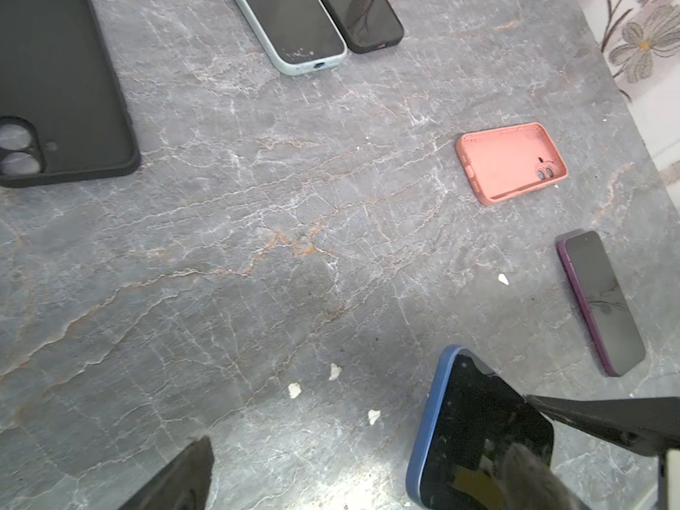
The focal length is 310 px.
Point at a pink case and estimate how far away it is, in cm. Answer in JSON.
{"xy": [512, 161], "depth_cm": 35.7}
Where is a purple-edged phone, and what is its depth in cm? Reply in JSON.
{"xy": [602, 303], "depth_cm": 34.7}
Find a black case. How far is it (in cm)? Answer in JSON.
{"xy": [34, 75], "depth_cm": 19.1}
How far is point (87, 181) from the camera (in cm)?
19.1
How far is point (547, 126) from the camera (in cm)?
41.0
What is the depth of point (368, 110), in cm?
29.5
